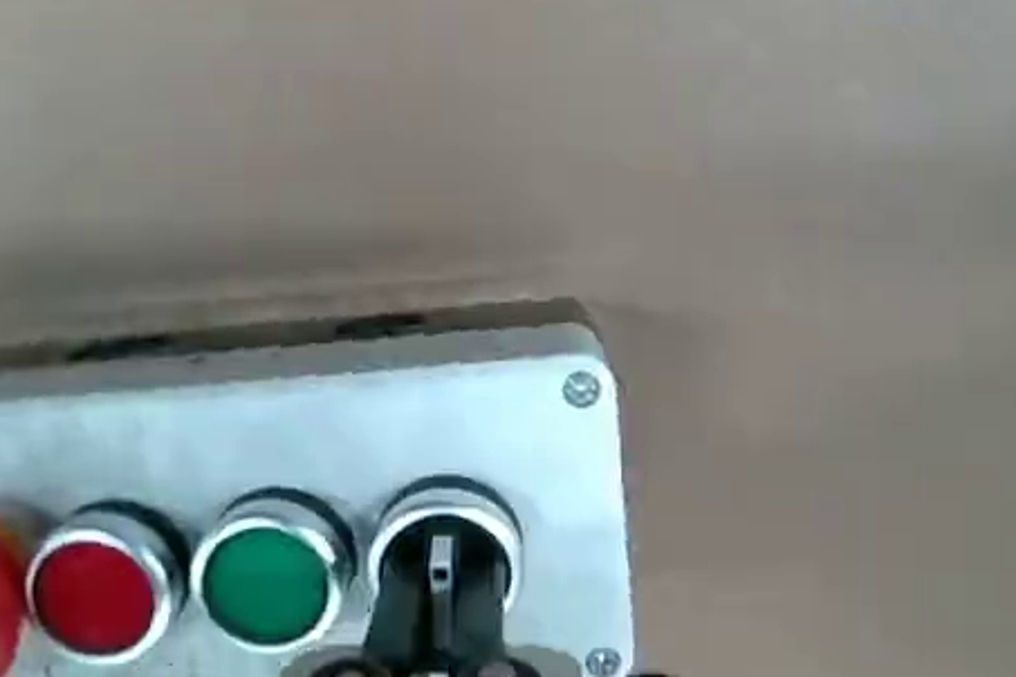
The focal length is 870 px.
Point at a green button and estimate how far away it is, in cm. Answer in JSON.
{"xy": [263, 586], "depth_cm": 15.9}
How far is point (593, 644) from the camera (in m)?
0.173
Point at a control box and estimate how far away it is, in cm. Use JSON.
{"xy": [59, 530], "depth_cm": 15.8}
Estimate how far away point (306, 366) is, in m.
0.174
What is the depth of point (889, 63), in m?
0.216
